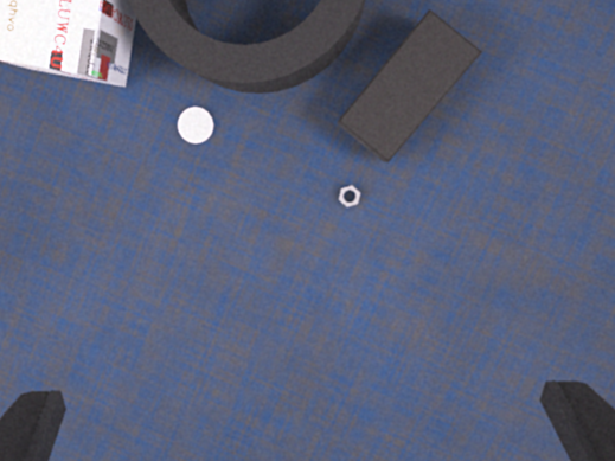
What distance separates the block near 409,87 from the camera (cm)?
26.7 cm
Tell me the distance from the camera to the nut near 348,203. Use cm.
30.0 cm
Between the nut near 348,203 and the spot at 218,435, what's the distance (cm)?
14.5 cm
